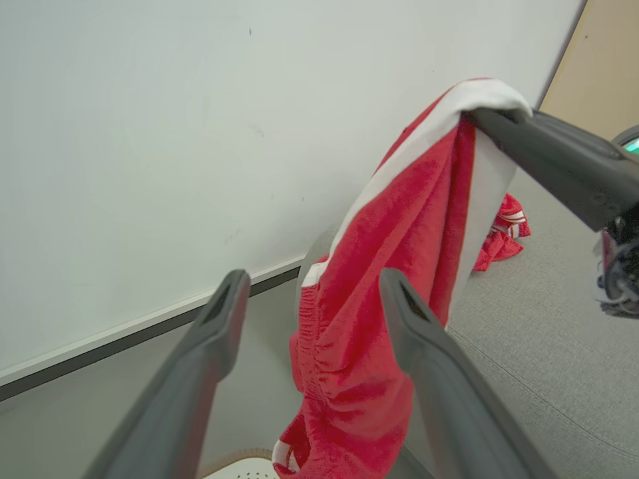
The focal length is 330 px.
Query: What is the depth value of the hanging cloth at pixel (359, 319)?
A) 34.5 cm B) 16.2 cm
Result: B
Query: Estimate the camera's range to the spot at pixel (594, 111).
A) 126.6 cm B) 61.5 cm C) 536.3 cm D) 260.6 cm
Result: A
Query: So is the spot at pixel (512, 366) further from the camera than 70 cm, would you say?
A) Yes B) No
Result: B
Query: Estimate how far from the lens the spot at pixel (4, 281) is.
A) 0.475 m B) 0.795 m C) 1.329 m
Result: A
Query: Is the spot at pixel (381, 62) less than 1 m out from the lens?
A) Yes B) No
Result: A
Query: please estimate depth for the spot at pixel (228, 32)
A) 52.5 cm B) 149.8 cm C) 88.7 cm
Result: A
